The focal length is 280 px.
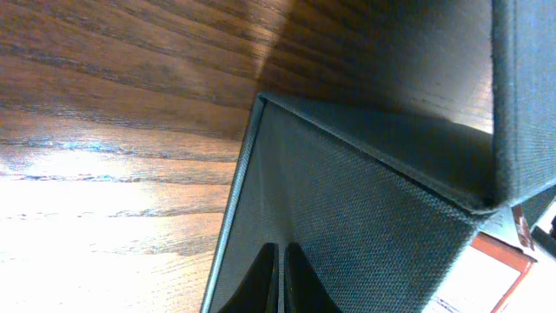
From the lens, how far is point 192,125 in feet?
0.323

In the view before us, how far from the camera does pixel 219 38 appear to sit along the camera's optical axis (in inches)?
3.54

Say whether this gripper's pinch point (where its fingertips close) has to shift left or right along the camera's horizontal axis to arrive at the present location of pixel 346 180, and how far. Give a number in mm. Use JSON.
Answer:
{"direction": "right", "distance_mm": 19}

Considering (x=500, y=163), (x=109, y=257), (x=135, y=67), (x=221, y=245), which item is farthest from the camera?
(x=221, y=245)

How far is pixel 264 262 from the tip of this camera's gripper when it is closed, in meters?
0.020

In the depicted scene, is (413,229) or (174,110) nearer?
(413,229)

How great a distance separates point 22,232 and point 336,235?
0.092m

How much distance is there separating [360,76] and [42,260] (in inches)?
5.71

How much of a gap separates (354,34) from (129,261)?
13.2cm

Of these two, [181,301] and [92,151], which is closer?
[92,151]

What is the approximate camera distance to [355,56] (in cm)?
13.0

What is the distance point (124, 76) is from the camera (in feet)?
0.260

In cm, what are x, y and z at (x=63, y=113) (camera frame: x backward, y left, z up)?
(-7.5, 5.8, 1.2)

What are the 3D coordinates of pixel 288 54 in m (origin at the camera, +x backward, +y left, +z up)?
(-0.108, -0.003, 0.039)

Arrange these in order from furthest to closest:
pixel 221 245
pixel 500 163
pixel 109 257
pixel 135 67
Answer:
pixel 221 245 → pixel 109 257 → pixel 135 67 → pixel 500 163

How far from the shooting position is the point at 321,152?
86 mm

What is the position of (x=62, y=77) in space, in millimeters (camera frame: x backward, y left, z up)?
(-71, 56, 20)

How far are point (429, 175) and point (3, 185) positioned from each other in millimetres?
107

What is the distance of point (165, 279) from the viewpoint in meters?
0.125

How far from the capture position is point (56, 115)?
74 mm

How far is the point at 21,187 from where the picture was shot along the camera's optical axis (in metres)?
0.077

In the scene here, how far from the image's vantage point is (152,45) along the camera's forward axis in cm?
8.0

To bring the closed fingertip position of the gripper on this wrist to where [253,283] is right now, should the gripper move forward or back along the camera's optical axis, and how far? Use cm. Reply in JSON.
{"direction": "back", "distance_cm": 3.0}

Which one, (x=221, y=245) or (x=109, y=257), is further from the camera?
(x=221, y=245)

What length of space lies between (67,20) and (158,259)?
3.58 inches

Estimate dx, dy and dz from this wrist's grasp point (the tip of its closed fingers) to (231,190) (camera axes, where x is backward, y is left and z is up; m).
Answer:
(-0.027, 0.020, 0.019)
